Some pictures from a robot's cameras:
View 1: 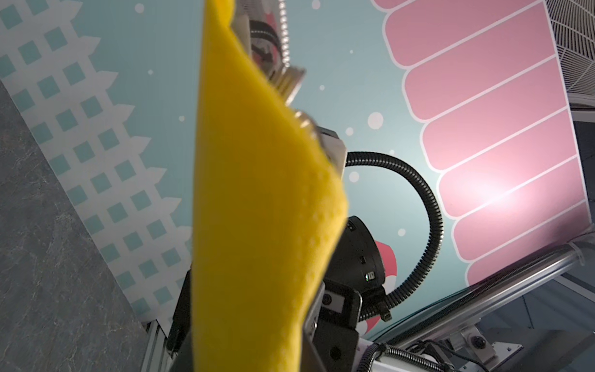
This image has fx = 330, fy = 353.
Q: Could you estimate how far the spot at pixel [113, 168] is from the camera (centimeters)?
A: 54.8 centimeters
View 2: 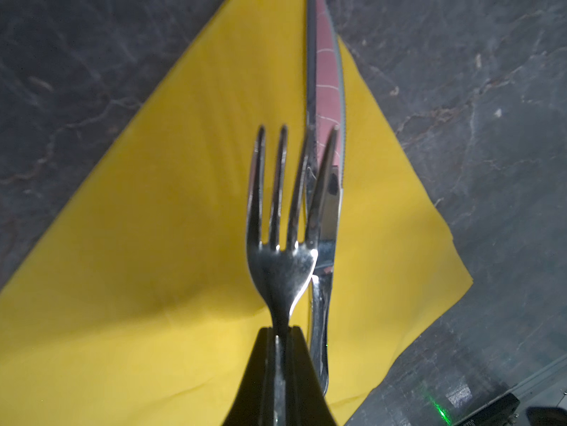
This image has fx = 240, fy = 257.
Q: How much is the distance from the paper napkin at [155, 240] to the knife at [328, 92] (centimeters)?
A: 7.3 centimeters
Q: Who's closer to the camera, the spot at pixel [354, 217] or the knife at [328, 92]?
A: the knife at [328, 92]
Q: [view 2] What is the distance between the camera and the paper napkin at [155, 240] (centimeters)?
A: 7.9 centimeters
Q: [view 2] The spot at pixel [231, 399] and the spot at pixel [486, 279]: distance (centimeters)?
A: 18.5 centimeters
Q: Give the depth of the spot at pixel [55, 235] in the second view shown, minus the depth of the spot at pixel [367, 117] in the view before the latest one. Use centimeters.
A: -57.7 centimeters
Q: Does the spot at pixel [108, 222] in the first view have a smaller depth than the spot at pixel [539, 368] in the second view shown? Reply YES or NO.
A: NO
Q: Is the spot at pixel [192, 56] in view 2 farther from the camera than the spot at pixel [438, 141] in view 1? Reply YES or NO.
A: NO
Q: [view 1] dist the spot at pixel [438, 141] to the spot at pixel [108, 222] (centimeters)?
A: 65.6 centimeters
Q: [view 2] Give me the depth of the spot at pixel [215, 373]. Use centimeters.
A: 11.4 centimeters
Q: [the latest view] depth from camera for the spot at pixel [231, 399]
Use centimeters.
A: 12.6 centimeters
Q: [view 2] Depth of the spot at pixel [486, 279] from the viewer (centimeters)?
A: 17.4 centimeters
